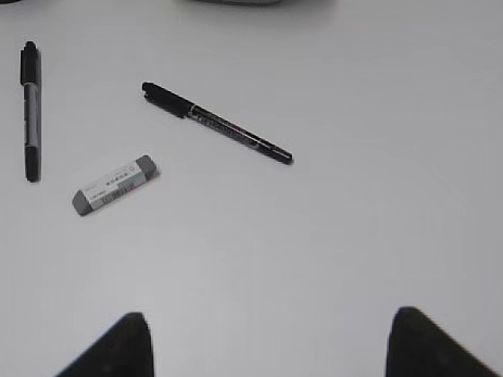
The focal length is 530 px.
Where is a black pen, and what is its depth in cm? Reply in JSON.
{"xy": [158, 95], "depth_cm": 42.7}
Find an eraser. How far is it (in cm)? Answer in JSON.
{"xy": [130, 176], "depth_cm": 38.9}
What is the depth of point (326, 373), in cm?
33.3
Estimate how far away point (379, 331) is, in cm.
34.5
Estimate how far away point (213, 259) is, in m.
0.37
